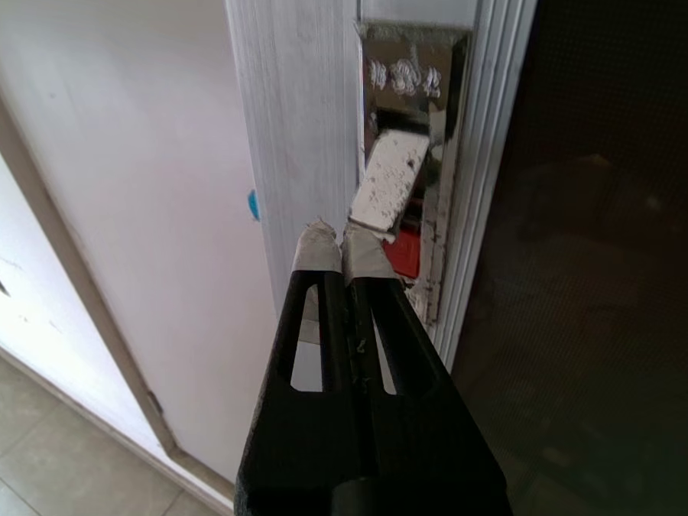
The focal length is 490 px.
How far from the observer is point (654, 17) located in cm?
27.1

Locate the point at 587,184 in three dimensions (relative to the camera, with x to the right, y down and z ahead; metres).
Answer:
(0.156, -0.048, 0.337)

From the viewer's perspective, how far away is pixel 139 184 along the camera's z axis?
603 mm

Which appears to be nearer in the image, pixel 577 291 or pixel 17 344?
pixel 577 291

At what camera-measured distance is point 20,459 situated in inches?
60.64

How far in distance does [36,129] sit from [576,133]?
2.217 feet

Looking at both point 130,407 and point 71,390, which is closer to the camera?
point 130,407

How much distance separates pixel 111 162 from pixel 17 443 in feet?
4.827

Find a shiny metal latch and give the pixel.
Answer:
(399, 180)

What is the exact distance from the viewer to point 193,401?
3.399 feet

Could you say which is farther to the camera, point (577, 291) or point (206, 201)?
point (206, 201)

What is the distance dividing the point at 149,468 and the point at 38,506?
344mm

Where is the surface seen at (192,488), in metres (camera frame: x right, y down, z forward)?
(-0.449, 0.679, 1.415)

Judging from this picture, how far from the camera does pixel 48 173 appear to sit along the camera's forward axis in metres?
0.724

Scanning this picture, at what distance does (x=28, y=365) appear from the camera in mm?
1711

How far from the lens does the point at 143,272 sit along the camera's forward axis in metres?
0.763

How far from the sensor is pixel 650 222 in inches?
13.34

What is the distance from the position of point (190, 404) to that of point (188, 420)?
121 mm
